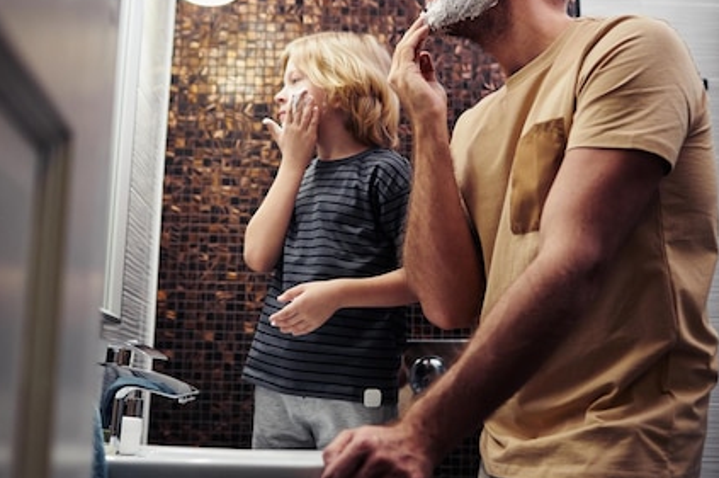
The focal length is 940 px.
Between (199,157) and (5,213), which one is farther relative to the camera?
(199,157)

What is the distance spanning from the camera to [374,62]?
212 cm

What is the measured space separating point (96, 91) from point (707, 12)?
2.22m

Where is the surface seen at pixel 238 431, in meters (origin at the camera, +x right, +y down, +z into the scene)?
(-0.27, 0.44, 2.18)

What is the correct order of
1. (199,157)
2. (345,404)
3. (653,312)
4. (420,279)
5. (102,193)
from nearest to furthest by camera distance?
(102,193) → (653,312) → (420,279) → (345,404) → (199,157)

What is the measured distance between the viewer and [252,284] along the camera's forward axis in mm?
2224

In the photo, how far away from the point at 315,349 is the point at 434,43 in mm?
907

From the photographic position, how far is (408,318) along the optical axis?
2214mm

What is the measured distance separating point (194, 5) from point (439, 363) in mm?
1103

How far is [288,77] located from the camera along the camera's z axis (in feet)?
6.84

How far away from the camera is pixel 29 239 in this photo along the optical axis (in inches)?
18.4

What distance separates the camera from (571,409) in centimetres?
102

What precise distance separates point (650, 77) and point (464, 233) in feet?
1.22

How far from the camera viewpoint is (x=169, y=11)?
91.3 inches

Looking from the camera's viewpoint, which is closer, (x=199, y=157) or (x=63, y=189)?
(x=63, y=189)

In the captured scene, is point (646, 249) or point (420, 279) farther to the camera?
point (420, 279)

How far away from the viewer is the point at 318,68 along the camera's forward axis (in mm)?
2034

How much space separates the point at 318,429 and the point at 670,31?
103 centimetres

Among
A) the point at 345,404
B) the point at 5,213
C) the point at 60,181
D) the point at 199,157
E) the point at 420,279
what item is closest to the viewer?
the point at 5,213

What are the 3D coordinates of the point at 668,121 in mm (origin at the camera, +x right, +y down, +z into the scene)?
(326, -124, 989)

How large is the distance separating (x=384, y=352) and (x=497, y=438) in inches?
30.6

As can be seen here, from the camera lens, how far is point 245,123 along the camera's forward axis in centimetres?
228

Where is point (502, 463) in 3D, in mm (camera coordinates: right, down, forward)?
(160, 250, 1069)
